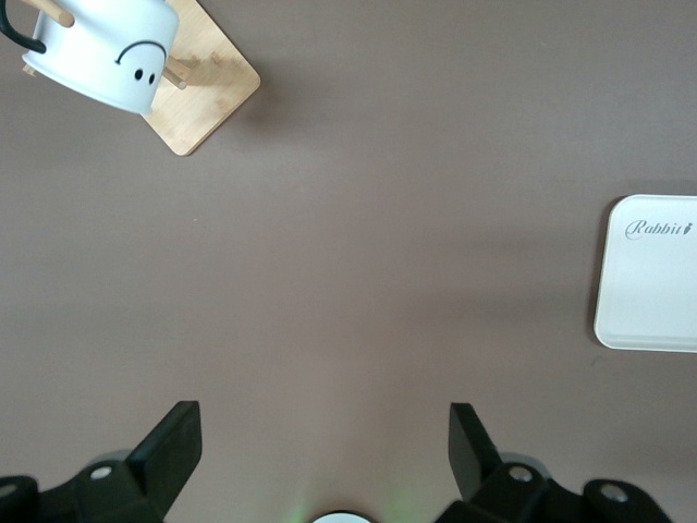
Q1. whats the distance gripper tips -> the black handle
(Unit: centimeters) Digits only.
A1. 32

